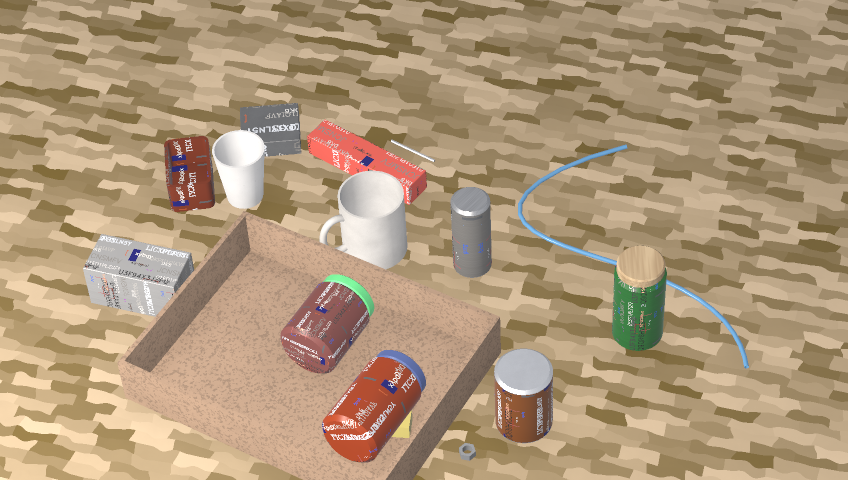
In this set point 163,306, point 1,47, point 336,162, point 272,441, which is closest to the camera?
point 272,441

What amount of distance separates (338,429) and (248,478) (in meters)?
0.145

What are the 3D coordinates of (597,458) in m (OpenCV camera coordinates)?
(0.221, 0.278, 2.749)

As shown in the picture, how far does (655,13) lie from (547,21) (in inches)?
6.52

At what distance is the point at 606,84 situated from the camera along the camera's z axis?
10.489ft

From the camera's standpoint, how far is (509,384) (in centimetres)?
269.4

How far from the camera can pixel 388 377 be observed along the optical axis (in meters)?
2.726

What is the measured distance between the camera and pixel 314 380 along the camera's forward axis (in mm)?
2847

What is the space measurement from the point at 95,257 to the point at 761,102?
99.6 centimetres

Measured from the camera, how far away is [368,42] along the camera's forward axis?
327.8cm

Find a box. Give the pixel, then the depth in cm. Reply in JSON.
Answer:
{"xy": [135, 274], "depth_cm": 288.9}

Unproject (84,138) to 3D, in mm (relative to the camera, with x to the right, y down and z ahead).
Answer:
(-498, -149, 3166)

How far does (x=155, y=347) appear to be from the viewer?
285.3cm

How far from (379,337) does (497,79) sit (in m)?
0.519

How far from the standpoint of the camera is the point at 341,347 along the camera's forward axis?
2.815 meters

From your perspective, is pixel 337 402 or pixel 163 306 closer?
pixel 337 402

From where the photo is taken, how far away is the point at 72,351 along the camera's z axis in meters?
2.900

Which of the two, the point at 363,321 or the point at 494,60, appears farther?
the point at 494,60

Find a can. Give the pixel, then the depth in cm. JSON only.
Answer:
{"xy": [471, 232], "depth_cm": 288.2}
